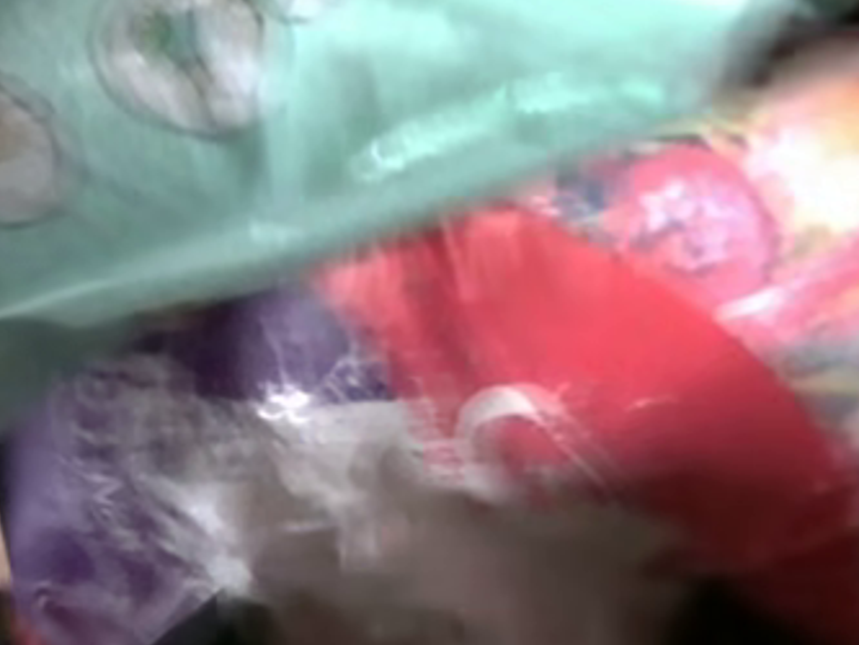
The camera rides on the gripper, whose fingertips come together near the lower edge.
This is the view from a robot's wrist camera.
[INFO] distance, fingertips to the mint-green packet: 7 cm
